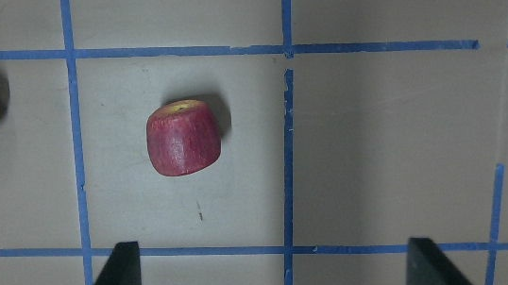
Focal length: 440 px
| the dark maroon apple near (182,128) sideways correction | 7 cm left |
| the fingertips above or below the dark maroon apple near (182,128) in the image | below |
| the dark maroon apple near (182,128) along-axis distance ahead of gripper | 26 cm |
